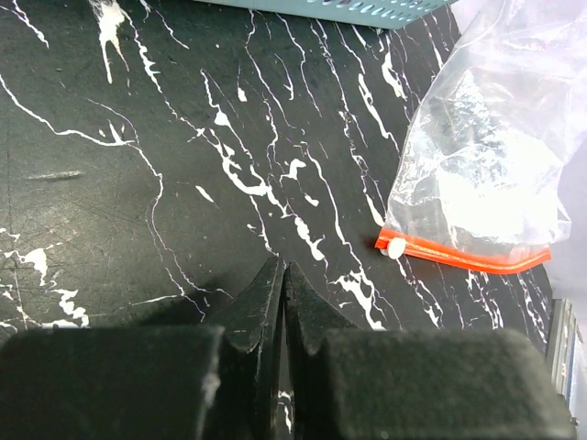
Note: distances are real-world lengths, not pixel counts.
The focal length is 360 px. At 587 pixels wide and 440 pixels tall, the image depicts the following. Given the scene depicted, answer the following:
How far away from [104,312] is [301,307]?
0.073 m

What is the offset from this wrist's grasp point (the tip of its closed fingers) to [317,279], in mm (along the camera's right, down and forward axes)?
(19, 12, 48)

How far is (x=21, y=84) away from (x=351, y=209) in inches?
6.90

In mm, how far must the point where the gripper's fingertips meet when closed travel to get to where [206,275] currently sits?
32

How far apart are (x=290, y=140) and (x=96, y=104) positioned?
10.0cm

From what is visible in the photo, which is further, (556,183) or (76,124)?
(556,183)

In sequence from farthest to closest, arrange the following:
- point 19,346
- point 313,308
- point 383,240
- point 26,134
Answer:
point 383,240, point 26,134, point 313,308, point 19,346

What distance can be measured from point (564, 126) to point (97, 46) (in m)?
0.290

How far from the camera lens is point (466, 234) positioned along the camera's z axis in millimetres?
260

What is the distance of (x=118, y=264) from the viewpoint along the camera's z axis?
0.128 meters

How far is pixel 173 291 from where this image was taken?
5.52 inches

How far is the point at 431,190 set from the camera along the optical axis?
24.4cm

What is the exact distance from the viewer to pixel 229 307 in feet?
0.306

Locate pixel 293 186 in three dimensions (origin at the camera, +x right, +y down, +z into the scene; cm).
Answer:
(0.3, -2.0, 19.6)

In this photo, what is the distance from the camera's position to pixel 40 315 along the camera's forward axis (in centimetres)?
11.0

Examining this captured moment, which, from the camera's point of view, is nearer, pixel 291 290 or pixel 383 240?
pixel 291 290

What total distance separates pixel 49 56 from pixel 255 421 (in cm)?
13.5

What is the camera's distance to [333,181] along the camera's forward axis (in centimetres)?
22.1

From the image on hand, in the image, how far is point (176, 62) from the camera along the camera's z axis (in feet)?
0.522

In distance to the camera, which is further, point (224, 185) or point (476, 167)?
point (476, 167)

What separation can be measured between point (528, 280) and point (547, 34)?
35.6cm

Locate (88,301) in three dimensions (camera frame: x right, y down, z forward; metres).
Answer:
(-0.066, 0.026, 0.119)

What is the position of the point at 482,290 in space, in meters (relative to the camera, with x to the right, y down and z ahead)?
(0.198, 0.068, 0.361)

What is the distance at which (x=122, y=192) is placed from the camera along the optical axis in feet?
0.437

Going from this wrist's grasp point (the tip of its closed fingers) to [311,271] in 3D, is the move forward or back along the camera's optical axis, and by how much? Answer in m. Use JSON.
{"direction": "forward", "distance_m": 0.045}

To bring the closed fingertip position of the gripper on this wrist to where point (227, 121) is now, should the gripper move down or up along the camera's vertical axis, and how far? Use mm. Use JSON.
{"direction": "up", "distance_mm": 68}

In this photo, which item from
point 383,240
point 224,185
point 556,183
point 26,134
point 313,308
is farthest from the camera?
point 556,183
